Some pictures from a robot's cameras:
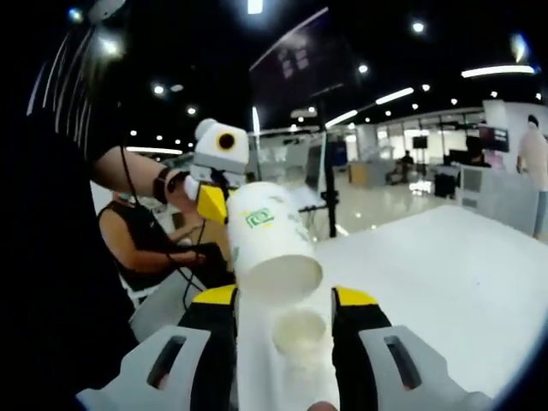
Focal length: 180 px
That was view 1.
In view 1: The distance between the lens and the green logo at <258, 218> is 0.12m.
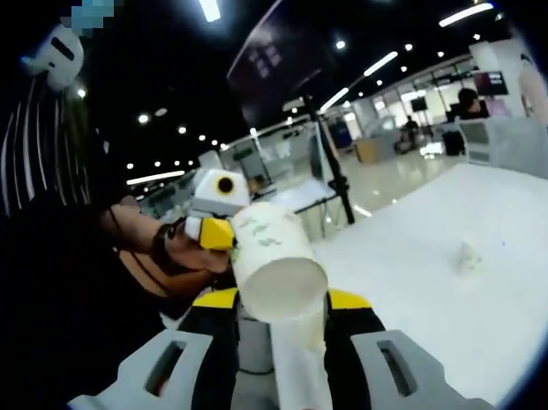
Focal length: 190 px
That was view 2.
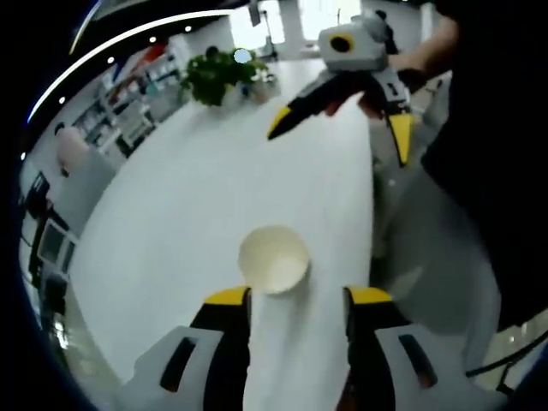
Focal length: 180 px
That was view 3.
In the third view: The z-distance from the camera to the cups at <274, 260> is 0.18m.
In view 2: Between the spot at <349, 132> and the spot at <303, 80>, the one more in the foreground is the spot at <303, 80>.
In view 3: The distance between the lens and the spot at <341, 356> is 0.19m.
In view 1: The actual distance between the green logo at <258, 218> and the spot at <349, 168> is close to 5.55m.
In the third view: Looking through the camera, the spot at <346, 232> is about 0.30m away.
